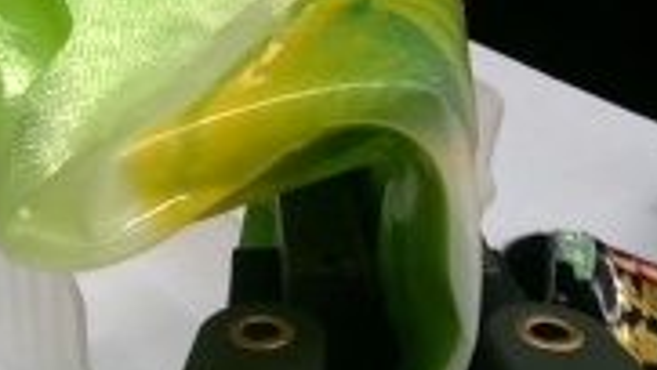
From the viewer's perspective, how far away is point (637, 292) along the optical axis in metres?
0.37

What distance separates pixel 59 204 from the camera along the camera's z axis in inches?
2.78

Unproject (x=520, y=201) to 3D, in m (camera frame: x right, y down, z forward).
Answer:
(0.114, 0.009, 0.475)

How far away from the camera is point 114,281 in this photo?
346 mm

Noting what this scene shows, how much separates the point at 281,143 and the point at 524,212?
41.1cm

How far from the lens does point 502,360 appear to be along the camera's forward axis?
0.234 ft

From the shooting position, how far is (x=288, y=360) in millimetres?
69

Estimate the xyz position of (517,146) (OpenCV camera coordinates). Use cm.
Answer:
(12.5, -2.6, 53.0)

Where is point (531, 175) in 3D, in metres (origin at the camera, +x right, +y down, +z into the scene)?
(0.127, -0.006, 0.504)

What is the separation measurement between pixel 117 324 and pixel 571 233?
223 millimetres

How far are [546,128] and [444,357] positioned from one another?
510 millimetres

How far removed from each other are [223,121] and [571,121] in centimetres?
53.8

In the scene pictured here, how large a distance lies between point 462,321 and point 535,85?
0.57 m

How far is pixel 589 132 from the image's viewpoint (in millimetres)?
566

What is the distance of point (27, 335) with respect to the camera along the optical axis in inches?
10.51

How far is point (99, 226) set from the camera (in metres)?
0.07

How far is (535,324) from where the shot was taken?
0.08m
